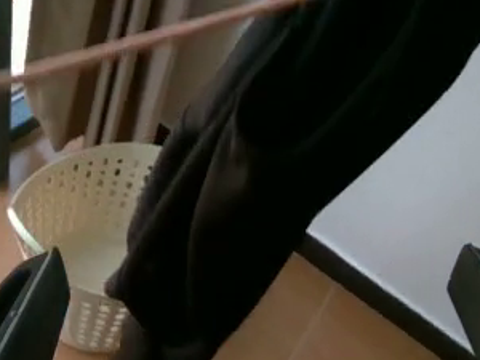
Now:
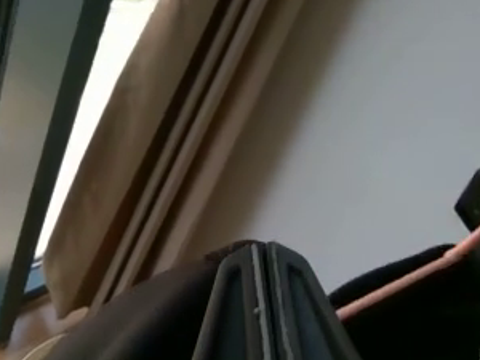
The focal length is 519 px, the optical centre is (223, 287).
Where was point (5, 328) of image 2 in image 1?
[1, 167]
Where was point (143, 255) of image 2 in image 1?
[131, 64]
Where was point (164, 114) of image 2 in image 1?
out of view
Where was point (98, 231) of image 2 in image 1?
[75, 40]
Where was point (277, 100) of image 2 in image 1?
out of view
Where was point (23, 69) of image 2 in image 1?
out of view
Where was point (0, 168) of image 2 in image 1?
out of view
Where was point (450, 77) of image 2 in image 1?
out of view
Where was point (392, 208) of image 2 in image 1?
out of view
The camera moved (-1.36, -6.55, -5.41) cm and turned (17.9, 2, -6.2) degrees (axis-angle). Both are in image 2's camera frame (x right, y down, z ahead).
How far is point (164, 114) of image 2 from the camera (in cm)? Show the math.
Same point in image 1: out of view, so can't triangulate
Depth: about 109.2 cm
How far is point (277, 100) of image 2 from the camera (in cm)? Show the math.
Same point in image 1: out of view, so can't triangulate
Depth: about 122.8 cm
